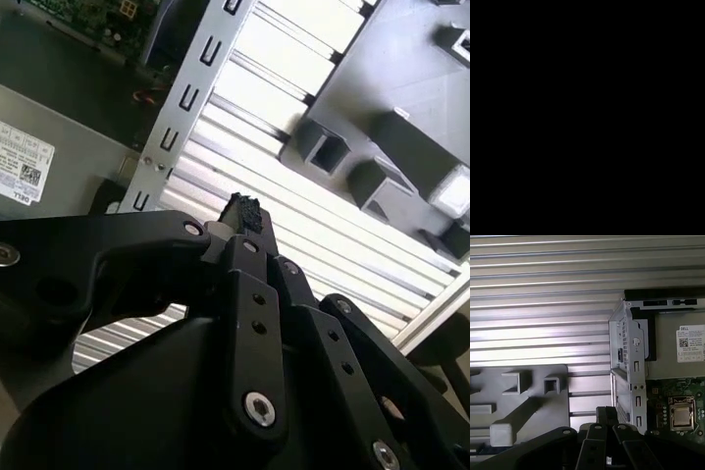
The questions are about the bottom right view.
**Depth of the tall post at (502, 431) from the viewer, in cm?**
23.6 cm, roughly.

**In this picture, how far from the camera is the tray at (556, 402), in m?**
Around 0.376 m.

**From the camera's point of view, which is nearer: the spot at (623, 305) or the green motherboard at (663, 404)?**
The spot at (623, 305) is closer.

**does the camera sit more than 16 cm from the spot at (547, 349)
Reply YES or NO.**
YES.

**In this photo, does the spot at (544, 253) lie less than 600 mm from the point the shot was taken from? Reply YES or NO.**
YES.

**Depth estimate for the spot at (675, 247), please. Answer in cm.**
37.2 cm, roughly.

